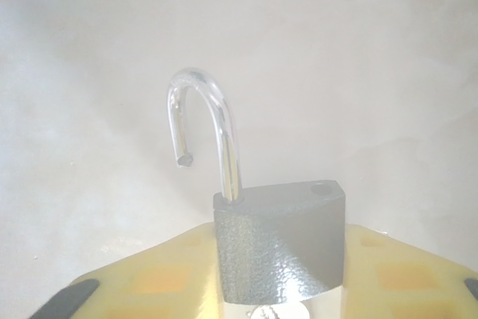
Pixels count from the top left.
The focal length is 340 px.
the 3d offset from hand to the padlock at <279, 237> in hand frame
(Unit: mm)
right by 0 millimeters, up by 12 millimeters, back by 10 millimeters
